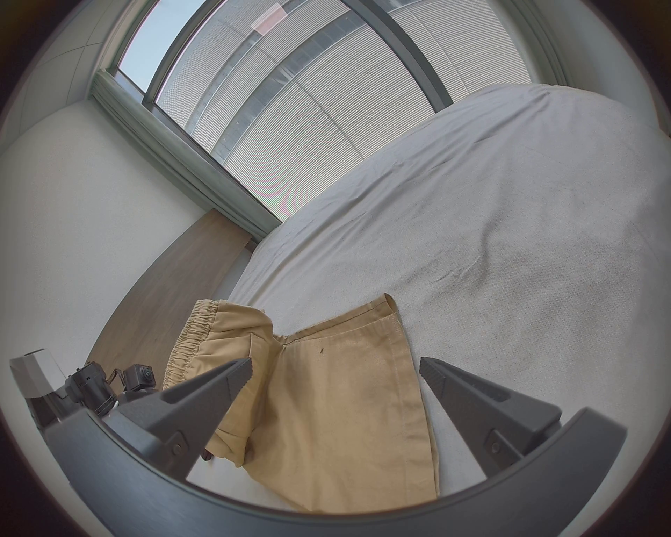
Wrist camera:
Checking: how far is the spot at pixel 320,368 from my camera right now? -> 246 millimeters
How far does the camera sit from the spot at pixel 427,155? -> 441 millimeters
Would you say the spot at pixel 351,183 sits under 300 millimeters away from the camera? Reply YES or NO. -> NO
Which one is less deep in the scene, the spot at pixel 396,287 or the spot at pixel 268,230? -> the spot at pixel 396,287
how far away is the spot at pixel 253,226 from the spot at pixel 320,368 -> 1310 millimeters
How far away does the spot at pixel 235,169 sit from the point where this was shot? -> 1134 millimeters
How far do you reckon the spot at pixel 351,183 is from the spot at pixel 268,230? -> 826 millimeters
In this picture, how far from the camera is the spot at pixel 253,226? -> 1309 millimeters
